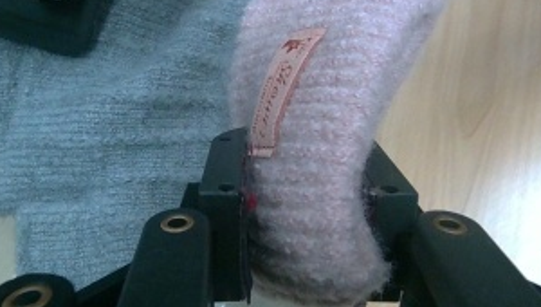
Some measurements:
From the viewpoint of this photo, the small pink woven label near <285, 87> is 91 mm away.
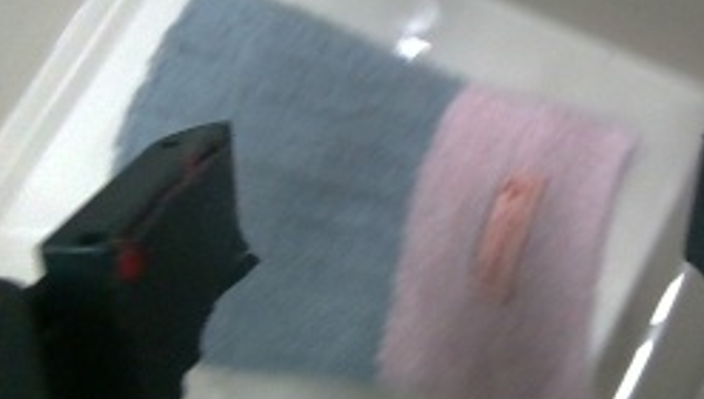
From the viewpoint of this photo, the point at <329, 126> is 182 mm away.
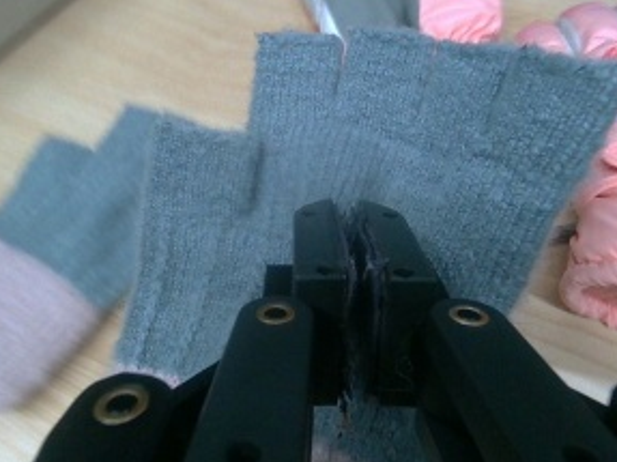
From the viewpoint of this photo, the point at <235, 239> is 114 mm away.
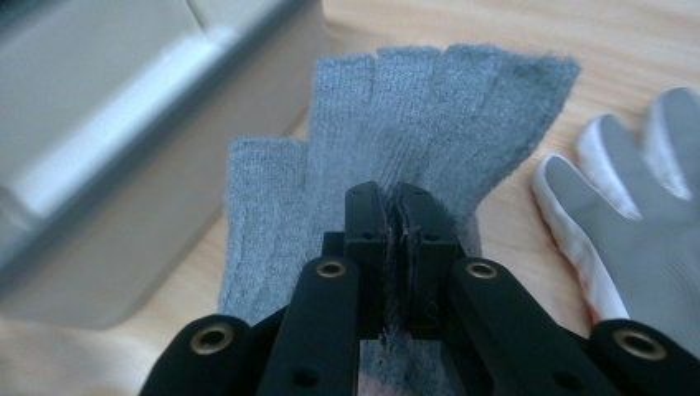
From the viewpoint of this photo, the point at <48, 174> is 282 mm away.
